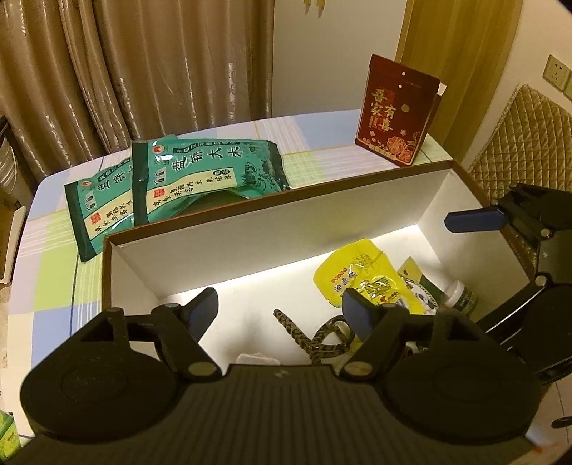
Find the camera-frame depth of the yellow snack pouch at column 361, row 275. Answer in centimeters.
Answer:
approx. 24.2 cm
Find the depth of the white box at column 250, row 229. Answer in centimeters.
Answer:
approx. 20.7 cm
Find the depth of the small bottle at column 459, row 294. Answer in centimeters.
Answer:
approx. 22.3 cm
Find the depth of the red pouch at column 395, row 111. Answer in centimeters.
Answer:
approx. 33.3 cm
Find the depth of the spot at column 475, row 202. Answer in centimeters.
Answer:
approx. 21.7 cm
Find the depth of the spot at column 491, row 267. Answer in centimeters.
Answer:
approx. 20.5 cm
